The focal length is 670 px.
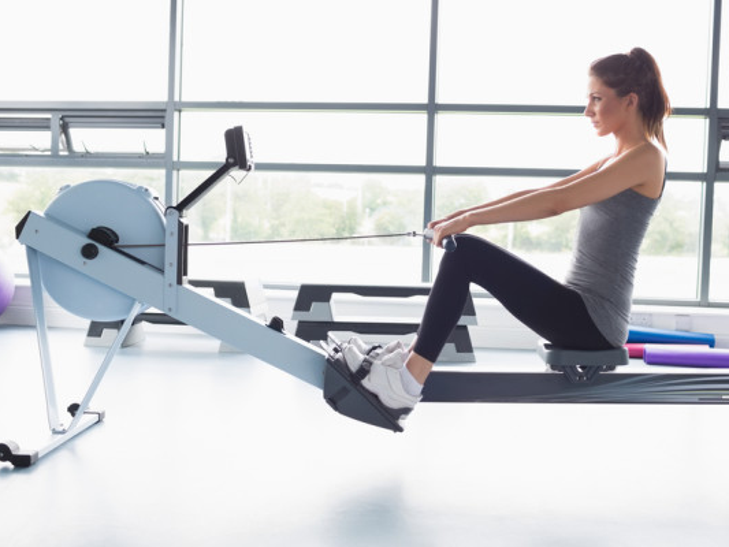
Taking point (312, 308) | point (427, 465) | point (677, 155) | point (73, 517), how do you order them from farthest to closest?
1. point (677, 155)
2. point (312, 308)
3. point (427, 465)
4. point (73, 517)

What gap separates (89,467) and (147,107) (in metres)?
3.35

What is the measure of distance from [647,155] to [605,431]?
1.23 meters

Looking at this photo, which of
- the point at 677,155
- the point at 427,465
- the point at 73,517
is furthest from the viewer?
the point at 677,155

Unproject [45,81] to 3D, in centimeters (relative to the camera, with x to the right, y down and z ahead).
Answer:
(-234, -141, 503)

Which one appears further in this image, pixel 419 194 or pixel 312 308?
pixel 419 194

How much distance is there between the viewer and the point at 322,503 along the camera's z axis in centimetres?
174

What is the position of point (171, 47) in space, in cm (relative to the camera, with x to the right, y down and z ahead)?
(-135, -158, 474)

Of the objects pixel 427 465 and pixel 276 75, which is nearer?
pixel 427 465

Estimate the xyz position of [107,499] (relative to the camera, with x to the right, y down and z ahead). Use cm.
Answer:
(-66, 58, 174)

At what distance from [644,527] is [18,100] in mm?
5016

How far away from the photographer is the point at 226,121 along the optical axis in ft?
15.8

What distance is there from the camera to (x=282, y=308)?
176 inches

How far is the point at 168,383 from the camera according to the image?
3.07m

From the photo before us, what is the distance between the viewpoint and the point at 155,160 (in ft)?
15.8

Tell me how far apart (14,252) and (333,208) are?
255cm

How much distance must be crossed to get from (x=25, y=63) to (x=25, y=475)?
162 inches

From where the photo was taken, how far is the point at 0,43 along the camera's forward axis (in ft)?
16.8

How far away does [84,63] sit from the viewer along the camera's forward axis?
196 inches

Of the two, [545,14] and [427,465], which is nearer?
[427,465]

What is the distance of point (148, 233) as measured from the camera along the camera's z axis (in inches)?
81.3

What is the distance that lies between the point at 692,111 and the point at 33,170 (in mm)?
4713

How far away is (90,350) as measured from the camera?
3842 mm
